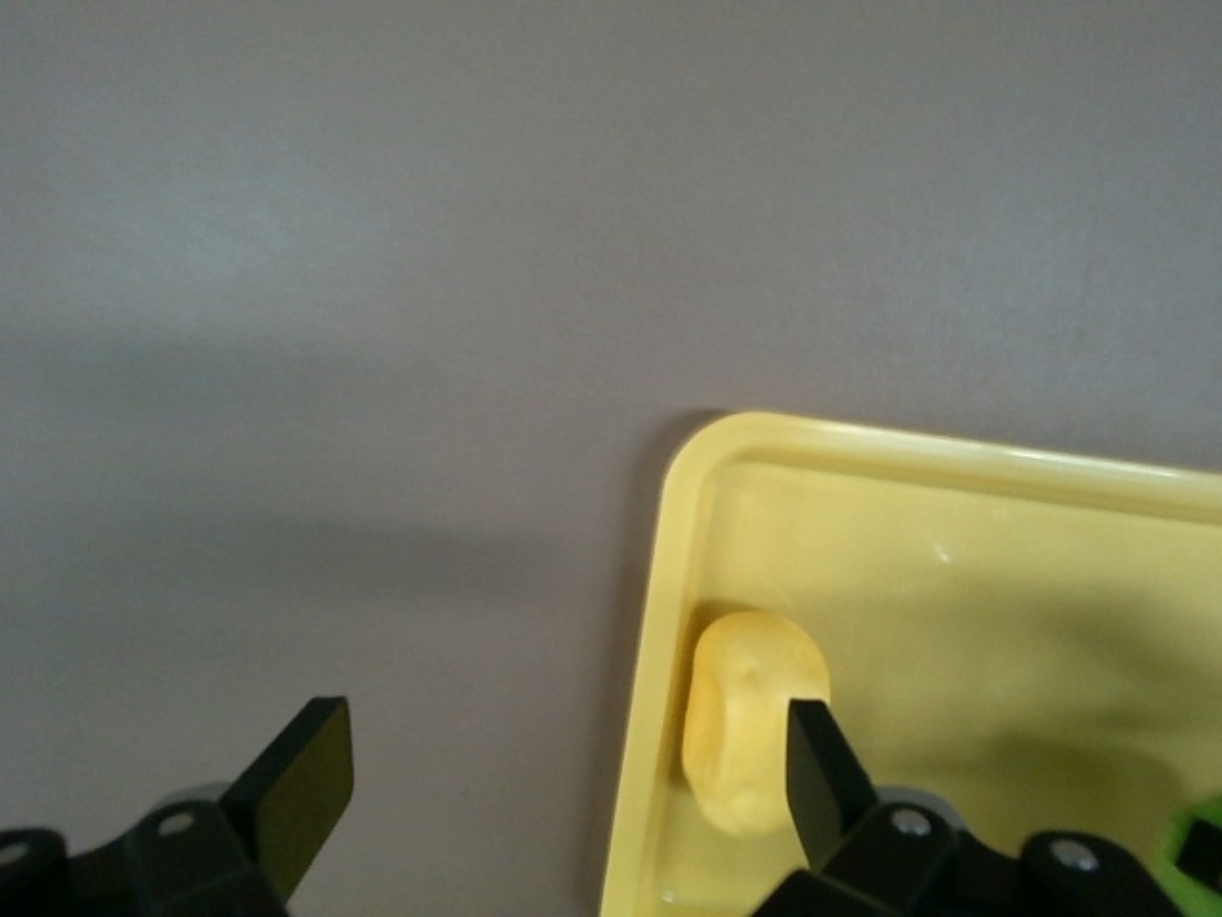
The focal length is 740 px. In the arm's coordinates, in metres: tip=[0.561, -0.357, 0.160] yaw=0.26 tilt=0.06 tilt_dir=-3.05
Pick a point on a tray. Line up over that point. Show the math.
Tray: pixel (1007, 606)
Going straight down, the gripper lands at: (615, 579)
Gap right in the picture ≈ 0.171 m
Gap up in the picture ≈ -0.015 m
Picture right, in the arm's axes = (cos(yaw), sin(yaw)) = (cos(0.26), sin(0.26)) = (0.966, 0.257)
Picture up, in the arm's axes = (-sin(yaw), cos(yaw)) = (-0.257, 0.966)
Move = gap right × picture right + gap up × picture up = 0.171 × (0.966, 0.257) + (-0.015) × (-0.257, 0.966) = (0.169, 0.029) m
Target = tip + move = (0.561, -0.357) + (0.169, 0.029) = (0.730, -0.328) m
Distance to move = √(0.169² + 0.029²) = 0.171 m
Lined up before the move (within 0.02 m)? 0.171 ≥ 0.02, so no
